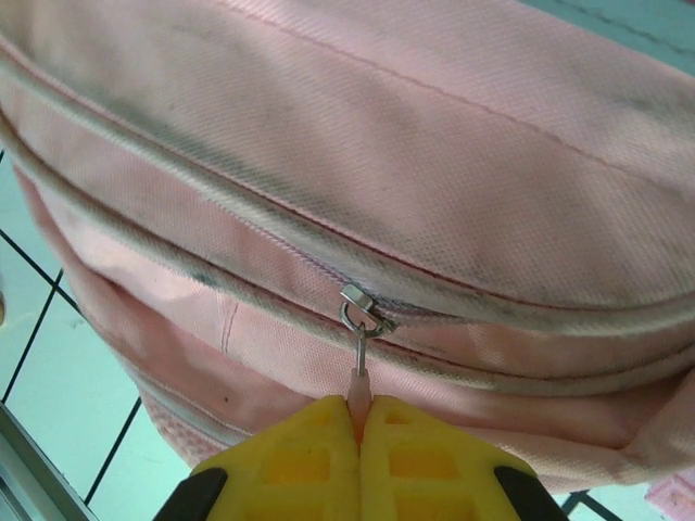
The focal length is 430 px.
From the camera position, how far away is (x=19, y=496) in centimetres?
29.2

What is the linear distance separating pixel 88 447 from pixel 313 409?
0.258 m

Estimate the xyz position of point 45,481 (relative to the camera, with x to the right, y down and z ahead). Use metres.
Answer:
(-0.202, 0.145, 0.284)

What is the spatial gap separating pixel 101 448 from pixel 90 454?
0.036 ft

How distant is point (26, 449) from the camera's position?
291 millimetres

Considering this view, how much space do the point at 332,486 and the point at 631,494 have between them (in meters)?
0.157

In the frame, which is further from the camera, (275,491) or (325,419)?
(325,419)

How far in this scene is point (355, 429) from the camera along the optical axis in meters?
0.079

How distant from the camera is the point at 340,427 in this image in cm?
7.7

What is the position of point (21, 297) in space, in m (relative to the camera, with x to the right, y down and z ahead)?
(-0.226, 0.023, 0.294)

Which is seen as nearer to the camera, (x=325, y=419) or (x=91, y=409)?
(x=325, y=419)

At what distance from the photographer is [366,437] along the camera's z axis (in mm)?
73

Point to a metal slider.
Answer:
[366, 308]

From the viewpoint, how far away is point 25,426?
291mm

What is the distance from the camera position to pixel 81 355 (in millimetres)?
271

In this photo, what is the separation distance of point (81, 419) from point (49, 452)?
0.132 ft

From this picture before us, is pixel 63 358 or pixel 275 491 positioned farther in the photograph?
pixel 63 358

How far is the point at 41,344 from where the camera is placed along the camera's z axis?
0.938 feet
